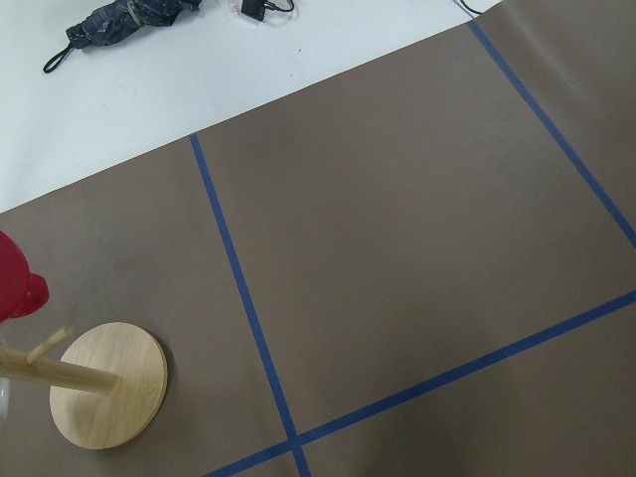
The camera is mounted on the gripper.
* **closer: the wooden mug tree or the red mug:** The red mug
